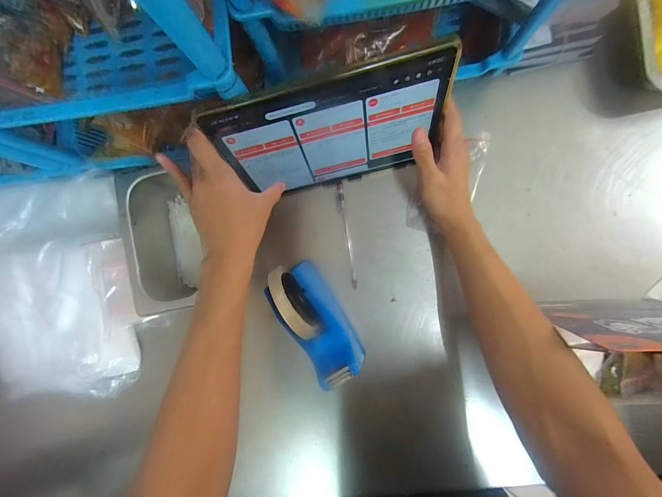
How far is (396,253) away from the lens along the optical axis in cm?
41.7

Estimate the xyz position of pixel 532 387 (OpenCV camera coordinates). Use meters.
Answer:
(0.186, 0.129, 0.270)

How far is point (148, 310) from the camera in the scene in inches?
14.12

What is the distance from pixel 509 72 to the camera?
402 millimetres

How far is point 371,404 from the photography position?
0.418 metres

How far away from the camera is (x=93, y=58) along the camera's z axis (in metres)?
0.320

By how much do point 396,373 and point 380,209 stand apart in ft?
0.759

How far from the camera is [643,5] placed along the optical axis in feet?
1.118

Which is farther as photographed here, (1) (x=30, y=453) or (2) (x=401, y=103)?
(1) (x=30, y=453)

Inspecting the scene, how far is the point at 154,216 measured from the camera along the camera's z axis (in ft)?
1.305

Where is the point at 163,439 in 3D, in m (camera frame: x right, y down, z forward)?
(-0.140, 0.159, 0.244)

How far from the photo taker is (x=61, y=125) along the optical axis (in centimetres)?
40.5

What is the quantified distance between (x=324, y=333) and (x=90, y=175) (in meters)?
0.401

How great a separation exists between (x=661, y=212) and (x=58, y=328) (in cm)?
84.9

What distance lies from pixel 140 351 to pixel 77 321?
0.098m

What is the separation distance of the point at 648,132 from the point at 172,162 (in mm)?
589

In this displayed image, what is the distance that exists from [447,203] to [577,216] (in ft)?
0.646

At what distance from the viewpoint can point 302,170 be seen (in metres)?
0.385

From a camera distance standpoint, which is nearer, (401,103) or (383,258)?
(401,103)

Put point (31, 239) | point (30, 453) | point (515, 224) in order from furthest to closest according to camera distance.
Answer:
1. point (30, 453)
2. point (31, 239)
3. point (515, 224)

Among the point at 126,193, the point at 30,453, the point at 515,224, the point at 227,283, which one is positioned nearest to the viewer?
the point at 227,283

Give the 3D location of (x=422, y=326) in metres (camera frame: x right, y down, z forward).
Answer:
(0.127, 0.108, 0.406)

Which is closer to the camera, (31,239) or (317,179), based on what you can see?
(317,179)
